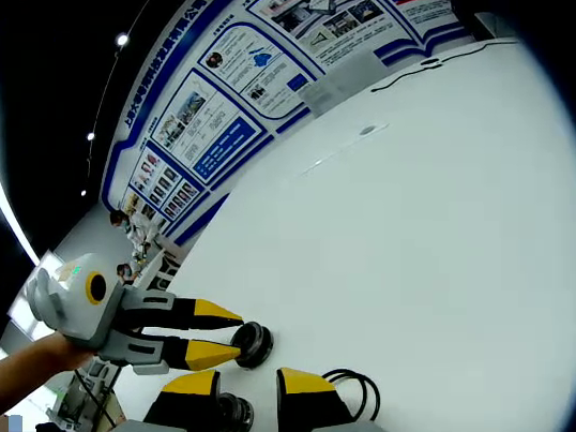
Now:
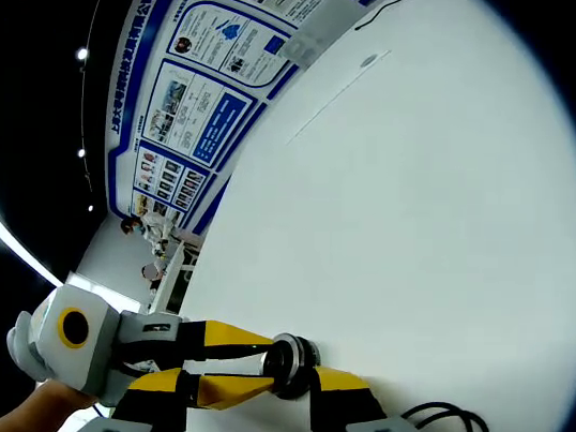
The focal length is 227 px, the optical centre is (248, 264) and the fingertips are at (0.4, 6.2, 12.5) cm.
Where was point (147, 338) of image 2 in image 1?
[146, 307]
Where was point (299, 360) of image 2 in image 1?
[258, 342]
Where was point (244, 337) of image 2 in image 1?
[223, 313]
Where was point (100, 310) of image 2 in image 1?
[113, 279]
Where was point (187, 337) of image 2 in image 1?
[179, 309]
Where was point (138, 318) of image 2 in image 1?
[139, 292]
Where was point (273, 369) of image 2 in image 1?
[239, 342]
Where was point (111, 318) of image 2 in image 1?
[119, 288]
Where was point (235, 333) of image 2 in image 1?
[217, 310]
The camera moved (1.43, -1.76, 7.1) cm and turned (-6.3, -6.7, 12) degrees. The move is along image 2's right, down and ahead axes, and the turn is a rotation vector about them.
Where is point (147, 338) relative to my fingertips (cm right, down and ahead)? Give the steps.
Match in image 1: (146, 307)
Lens distortion: significant, but it mostly cancels in the depth
With the camera's turn undone = (146, 307) rotated by (6.3, 6.7, -12) degrees = (186, 297)
Shift in y = 297 - 338 = -41 px
Pixels from centre = 297 - 264 = 33 px
Depth = (focal length * move down - pixels from centre * move ahead) / shift = (227 * (-1.76) - 33 * 7.1) / (-41) = (-399.52 - 234.3) / (-41) = -633.82 / (-41) = 15.5 cm
Right of the camera: about -7.8 cm
Down from the camera: about 5.7 cm
Offset = (right, down, depth) - fingertips = (-7.8, 5.7, 15.5) - (0.4, 6.2, 12.5) = (-8.2, -0.5, 3.0) cm
Between the fingers? no
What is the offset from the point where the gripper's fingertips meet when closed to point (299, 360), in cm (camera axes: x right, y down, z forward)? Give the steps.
Match in image 1: (258, 342)
Lens distortion: too large to triangulate
Depth by eye: about 12.2 cm
Right of the camera: about 3.0 cm
Down from the camera: about 5.6 cm
Offset = (right, down, depth) - fingertips = (3.0, 5.6, 12.2) - (0.4, 6.2, 12.5) = (2.6, -0.6, -0.3) cm
Between the fingers? maybe
